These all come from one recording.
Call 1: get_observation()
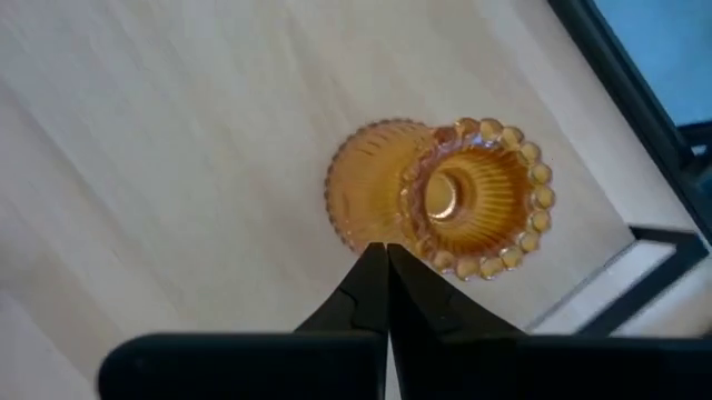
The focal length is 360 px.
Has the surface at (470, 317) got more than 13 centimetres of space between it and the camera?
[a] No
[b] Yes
[a]
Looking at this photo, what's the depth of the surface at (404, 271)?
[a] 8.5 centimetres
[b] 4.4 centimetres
[a]
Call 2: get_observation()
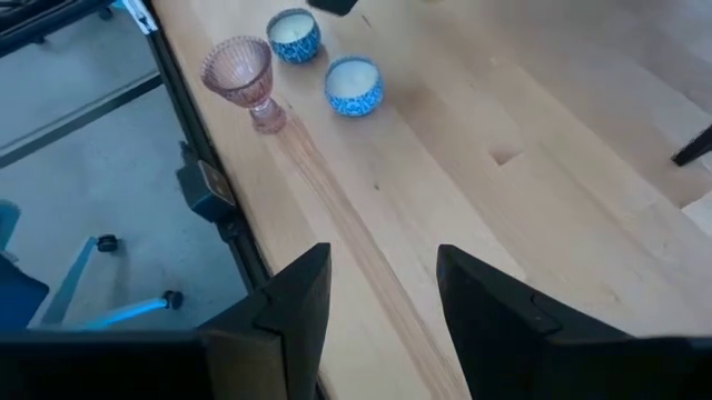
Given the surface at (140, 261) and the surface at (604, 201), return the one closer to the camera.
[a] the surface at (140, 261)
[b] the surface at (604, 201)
[b]
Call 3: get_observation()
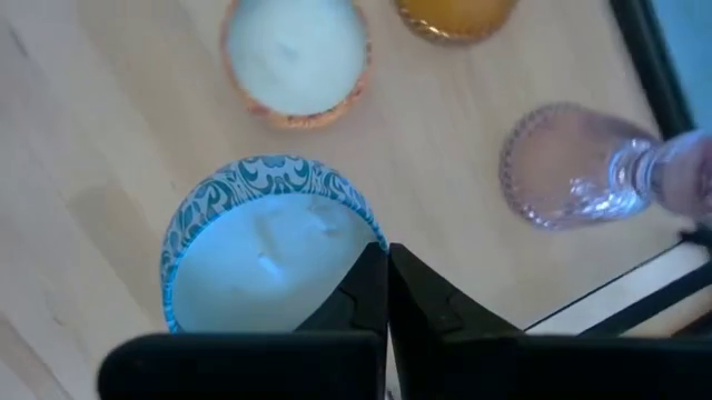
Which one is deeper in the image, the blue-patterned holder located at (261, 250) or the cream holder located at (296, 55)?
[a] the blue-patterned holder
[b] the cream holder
[b]
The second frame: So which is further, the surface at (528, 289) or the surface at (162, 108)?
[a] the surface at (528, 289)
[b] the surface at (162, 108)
[b]
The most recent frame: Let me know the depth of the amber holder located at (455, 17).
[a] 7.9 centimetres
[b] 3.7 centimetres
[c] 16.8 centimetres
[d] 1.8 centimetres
[c]
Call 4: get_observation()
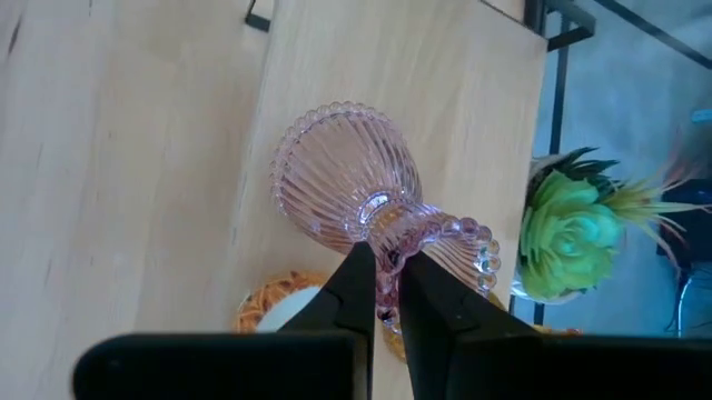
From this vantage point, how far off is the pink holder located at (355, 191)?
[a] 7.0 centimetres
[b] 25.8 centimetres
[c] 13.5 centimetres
[c]
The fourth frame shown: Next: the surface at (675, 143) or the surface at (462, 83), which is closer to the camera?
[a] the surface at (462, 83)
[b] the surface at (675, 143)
[a]
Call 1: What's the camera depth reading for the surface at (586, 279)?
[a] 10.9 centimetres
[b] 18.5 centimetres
[b]
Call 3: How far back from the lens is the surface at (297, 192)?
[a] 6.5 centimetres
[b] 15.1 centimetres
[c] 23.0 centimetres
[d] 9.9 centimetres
[d]
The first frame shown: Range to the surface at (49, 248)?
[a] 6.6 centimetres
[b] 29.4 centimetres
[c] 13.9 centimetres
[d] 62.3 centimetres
[b]
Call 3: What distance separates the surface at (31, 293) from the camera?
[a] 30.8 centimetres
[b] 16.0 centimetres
[a]
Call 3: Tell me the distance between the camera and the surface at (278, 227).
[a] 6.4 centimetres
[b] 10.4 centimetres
[b]
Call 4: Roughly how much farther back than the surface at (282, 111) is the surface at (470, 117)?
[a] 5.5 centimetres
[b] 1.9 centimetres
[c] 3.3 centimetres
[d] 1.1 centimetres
[a]
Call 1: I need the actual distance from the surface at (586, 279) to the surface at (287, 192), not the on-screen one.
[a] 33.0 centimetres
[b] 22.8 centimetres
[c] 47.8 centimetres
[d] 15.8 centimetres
[d]
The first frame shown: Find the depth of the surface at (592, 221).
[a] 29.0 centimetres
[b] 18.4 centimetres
[b]
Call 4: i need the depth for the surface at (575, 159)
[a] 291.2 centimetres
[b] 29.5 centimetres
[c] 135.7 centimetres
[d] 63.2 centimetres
[b]
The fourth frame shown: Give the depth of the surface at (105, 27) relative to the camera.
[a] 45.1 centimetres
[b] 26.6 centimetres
[b]
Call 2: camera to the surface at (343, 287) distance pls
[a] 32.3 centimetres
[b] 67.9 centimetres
[a]
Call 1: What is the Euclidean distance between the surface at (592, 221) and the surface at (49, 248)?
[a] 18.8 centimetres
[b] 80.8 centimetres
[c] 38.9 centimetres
[c]
